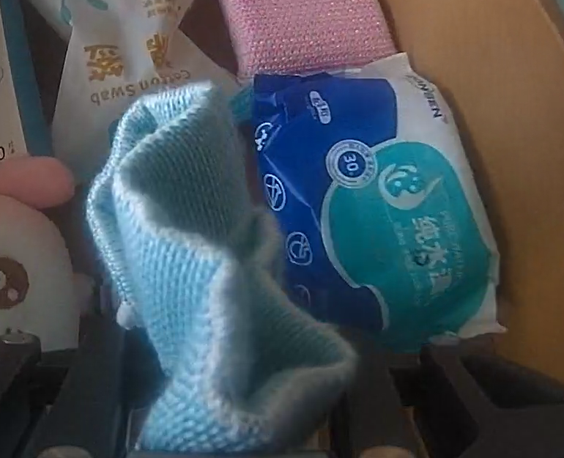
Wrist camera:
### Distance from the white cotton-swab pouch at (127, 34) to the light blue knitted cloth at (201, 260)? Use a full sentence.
The distance of the light blue knitted cloth at (201, 260) from the white cotton-swab pouch at (127, 34) is about 17.9 cm.

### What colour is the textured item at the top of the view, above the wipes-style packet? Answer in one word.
Pink

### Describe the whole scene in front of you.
A light blue knitted item is in the foreground, between the dark jaws at the bottom of the view. Behind it are a blue, teal and white plastic packet, a white pouch labelled as cotton swabs and a pink textured item. Part of a pale rounded object with a pink part shows at the left, and a brown surface runs along the right side.

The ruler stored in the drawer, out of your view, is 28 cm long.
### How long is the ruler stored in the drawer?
The ruler in the drawer is 28 cm long.

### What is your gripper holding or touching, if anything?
My gripper appears to be holding a knitted fabric item between its jaws.

